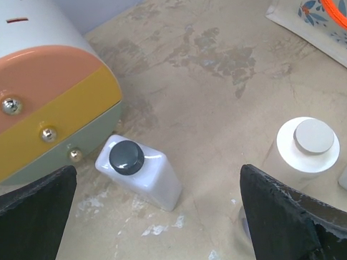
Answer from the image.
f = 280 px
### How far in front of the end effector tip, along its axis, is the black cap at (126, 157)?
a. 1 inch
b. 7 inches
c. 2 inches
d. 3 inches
d.

